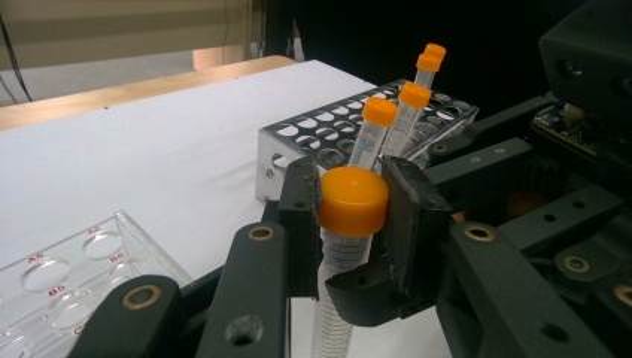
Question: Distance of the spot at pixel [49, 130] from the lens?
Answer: Approximately 34.0 centimeters.

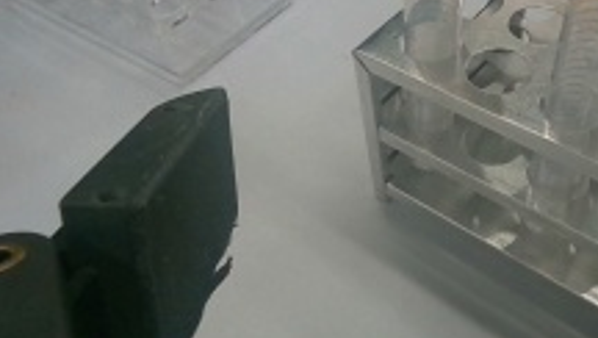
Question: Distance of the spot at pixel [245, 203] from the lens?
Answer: Approximately 24.2 centimeters.

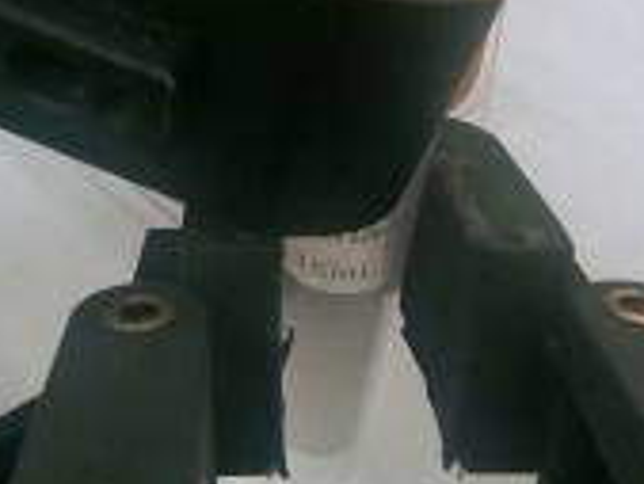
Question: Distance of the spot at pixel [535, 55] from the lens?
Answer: Approximately 30.7 centimeters.

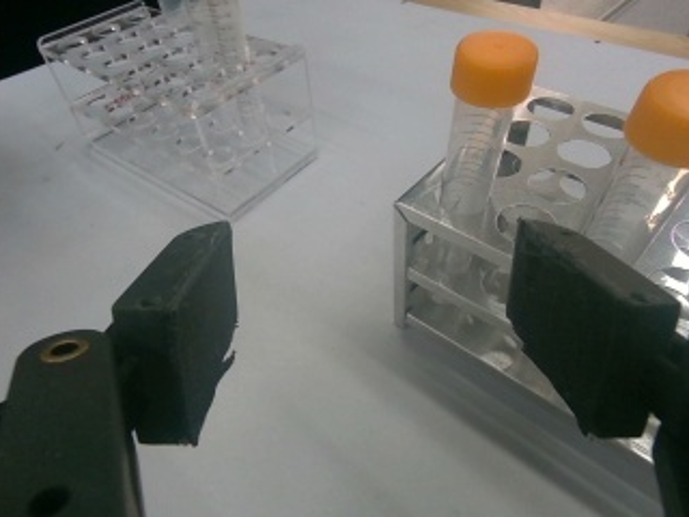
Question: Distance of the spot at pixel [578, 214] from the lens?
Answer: Approximately 14.8 centimeters.

